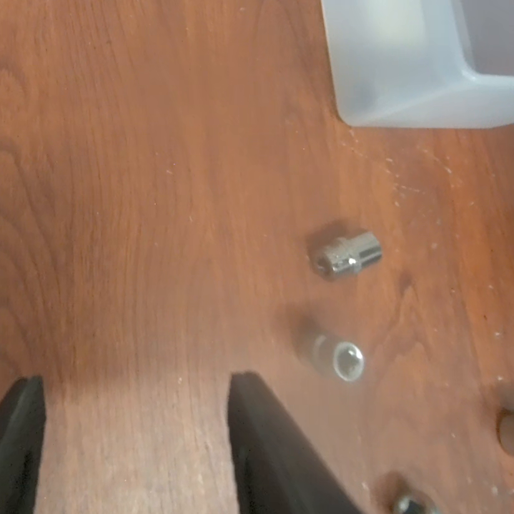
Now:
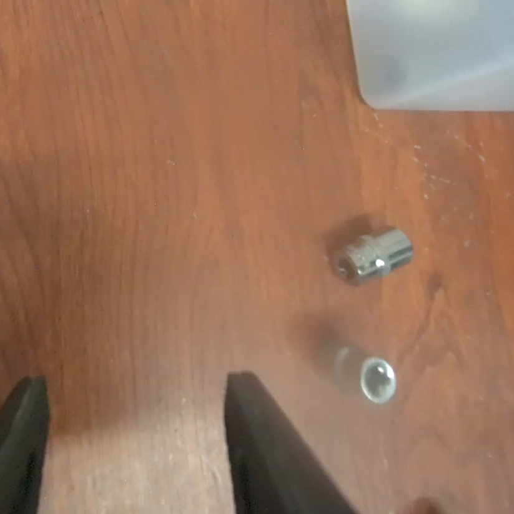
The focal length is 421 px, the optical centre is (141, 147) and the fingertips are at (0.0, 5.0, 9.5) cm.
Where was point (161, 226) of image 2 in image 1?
[161, 227]
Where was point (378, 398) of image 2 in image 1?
[349, 378]
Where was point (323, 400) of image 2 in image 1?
[303, 382]
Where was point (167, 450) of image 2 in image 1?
[166, 423]
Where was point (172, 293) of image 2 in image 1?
[170, 286]
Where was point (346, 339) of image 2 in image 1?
[324, 328]
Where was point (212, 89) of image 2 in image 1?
[206, 108]
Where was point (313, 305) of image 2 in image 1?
[295, 298]
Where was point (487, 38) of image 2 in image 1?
[433, 68]
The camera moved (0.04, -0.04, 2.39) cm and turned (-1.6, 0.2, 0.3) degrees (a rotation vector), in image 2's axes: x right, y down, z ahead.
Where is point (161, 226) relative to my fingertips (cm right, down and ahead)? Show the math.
Match in image 1: (161, 227)
Lens distortion: small
Without the rotation = (161, 227) rotated by (1.6, -0.2, -0.3) degrees = (160, 215)
Parallax in y = 215 - 226 = -11 px
Pixels from centre = 215 - 147 = 68 px
Depth = (focal length × move down - pixels from centre × move ahead) / parallax = (421 × (-0.04) - 68 × 2.39) / (-11) = (-16.84 - 162.52) / (-11) = -179.36 / (-11) = 16.3 cm
Right of the camera ≈ 0.8 cm
Down from the camera ≈ 2.9 cm
From the fingertips = (right, down, depth) - fingertips = (0.8, 2.9, 16.3) - (0.0, 5.0, 9.5) = (0.8, -2.1, 6.8) cm
Between the fingers? no
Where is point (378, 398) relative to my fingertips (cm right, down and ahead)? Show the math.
Match in image 1: (349, 378)
Lens distortion: small
Without the rotation = (349, 378) rotated by (1.6, -0.2, -0.3) degrees = (345, 361)
Parallax in y = 361 - 398 = -37 px
Pixels from centre = 361 - 147 = 214 px
Depth = (focal length × move down - pixels from centre × move ahead) / parallax = (421 × (-0.04) - 214 × 2.39) / (-37) = (-16.84 - 511.46) / (-37) = -528.3 / (-37) = 14.3 cm
Right of the camera ≈ 8.1 cm
Down from the camera ≈ 8.0 cm
From the fingertips = (right, down, depth) - fingertips = (8.1, 8.0, 14.3) - (0.0, 5.0, 9.5) = (8.1, 3.0, 4.8) cm
Between the fingers? no
